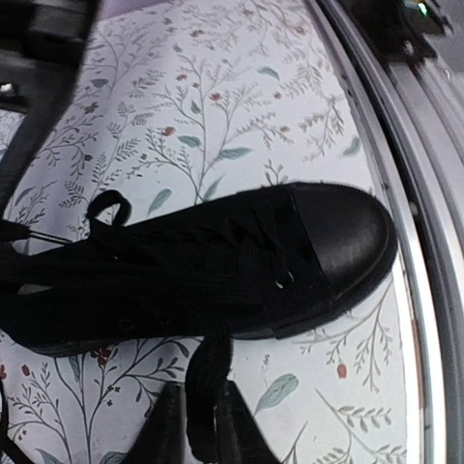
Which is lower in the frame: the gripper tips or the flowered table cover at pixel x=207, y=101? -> The gripper tips.
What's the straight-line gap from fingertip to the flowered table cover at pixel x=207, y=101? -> Approx. 10.1 inches.
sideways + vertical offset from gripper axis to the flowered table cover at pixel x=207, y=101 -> Right by 0.2 inches, then up by 2.7 inches.
